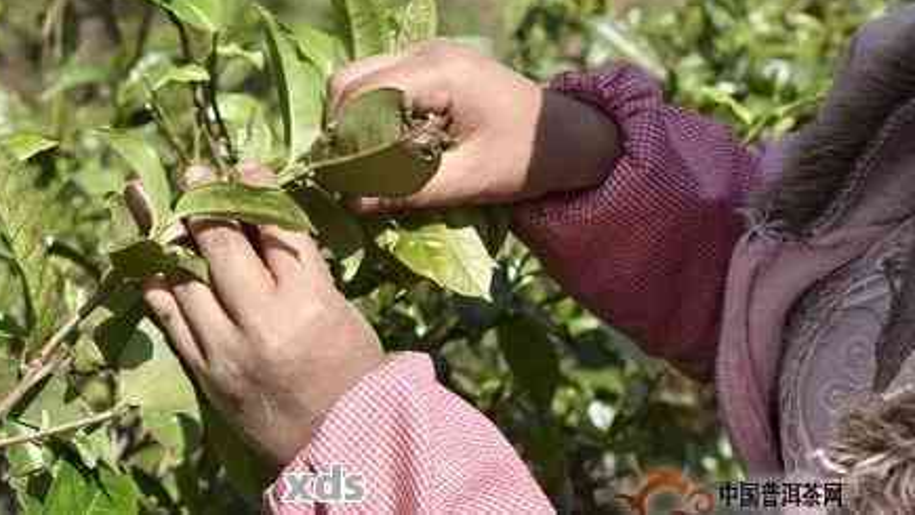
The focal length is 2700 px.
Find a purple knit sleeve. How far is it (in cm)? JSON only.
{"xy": [648, 221], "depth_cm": 158.2}
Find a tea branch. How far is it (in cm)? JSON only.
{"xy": [53, 429], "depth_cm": 132.2}
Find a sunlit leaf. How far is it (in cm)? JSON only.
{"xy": [17, 219], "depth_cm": 131.5}
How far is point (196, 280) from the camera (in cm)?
132.4
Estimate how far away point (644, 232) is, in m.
1.59
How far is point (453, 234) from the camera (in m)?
1.44
